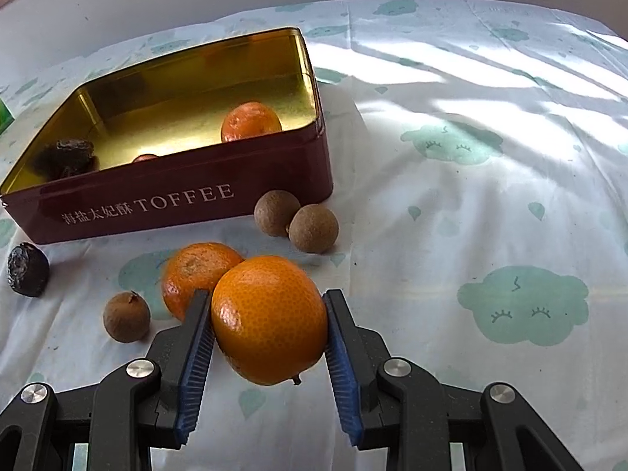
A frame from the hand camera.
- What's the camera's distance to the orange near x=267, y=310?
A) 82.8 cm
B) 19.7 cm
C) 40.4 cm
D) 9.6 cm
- D
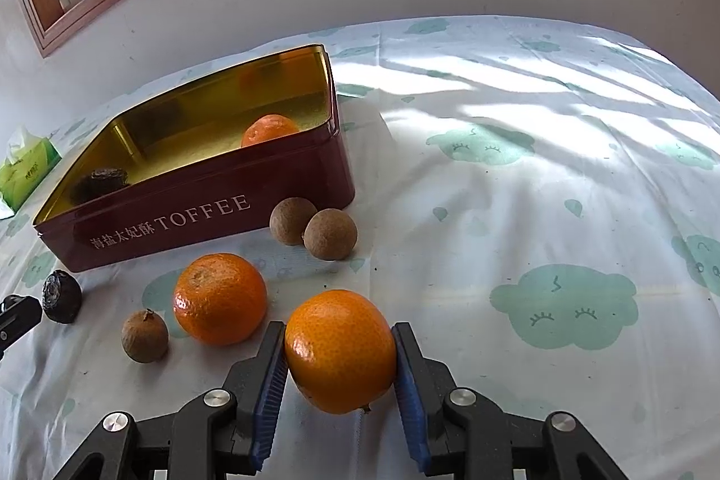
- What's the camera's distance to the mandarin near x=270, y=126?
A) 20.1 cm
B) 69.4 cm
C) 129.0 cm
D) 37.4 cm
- A
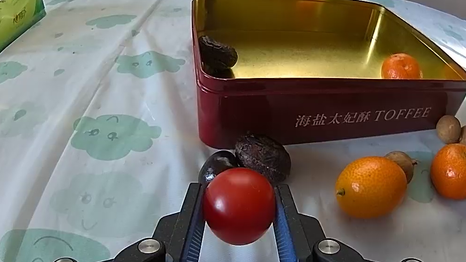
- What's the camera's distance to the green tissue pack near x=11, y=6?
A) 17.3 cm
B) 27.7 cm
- B
